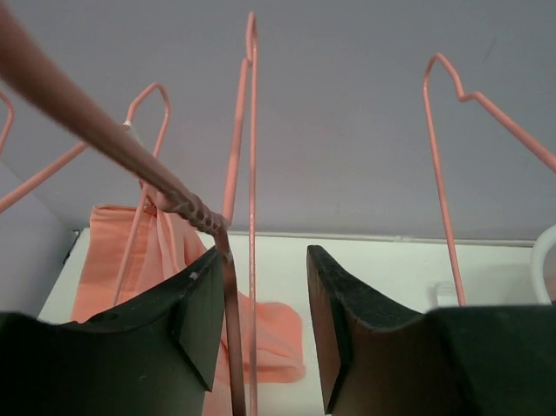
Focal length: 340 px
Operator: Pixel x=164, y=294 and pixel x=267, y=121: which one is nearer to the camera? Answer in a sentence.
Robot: Of pixel x=164, y=294 and pixel x=267, y=121, the camera is closer to pixel x=164, y=294.
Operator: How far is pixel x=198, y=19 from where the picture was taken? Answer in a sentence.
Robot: Looking through the camera, pixel x=198, y=19 is about 33.7 centimeters away.
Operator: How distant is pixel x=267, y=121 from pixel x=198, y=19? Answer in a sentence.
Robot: The direct distance between pixel x=198, y=19 and pixel x=267, y=121 works out to 13.8 centimeters.
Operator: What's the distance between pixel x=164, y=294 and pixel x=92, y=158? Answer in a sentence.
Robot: The 3D distance between pixel x=164, y=294 and pixel x=92, y=158 comes to 49.4 centimeters.
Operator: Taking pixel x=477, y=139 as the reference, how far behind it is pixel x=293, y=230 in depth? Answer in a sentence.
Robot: Relative to the camera, pixel x=293, y=230 is deeper than pixel x=477, y=139 by 19.0 centimeters.
